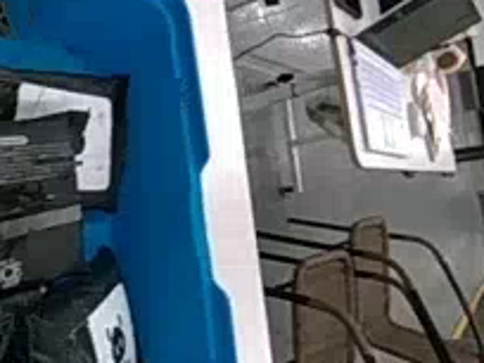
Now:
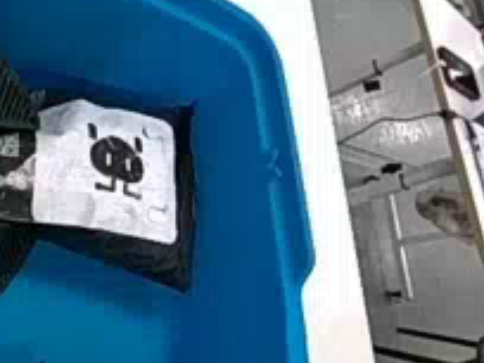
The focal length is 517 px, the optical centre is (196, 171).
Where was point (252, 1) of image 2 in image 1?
out of view
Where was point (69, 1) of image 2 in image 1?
out of view
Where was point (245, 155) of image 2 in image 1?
[163, 81]
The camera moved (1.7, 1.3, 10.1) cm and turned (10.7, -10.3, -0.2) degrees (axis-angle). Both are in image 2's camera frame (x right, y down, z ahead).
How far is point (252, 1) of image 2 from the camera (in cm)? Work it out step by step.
Same point in image 1: out of view, so can't triangulate
Estimated depth: about 38.6 cm
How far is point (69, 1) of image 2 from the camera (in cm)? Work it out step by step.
Same point in image 1: out of view, so can't triangulate
Estimated depth: about 19.1 cm
